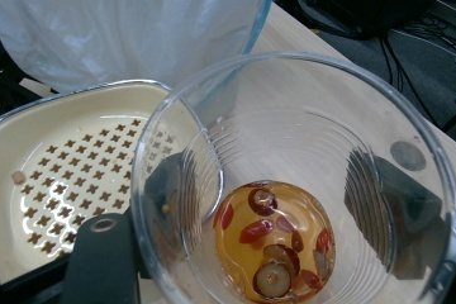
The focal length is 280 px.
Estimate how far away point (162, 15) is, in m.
0.192
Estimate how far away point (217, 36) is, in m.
0.217
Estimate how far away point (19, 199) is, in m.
0.180
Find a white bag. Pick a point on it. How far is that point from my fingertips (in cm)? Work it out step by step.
Where the fingertips would meet: pixel (268, 167), depth ≈ 11.2 cm
White bag: pixel (81, 43), depth ≈ 19.8 cm
Ahead = object depth − fingertip depth = 19.8 − 11.2 = 8.6 cm
Right of the fingertips ≈ -12.8 cm
Down from the fingertips ≈ -8.5 cm
Distance = √(ahead² + right² + down²) = √(8.6² + (-12.8)² + (-8.5)²) = 17.6 cm
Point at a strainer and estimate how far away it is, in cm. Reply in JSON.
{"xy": [57, 146], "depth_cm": 20.7}
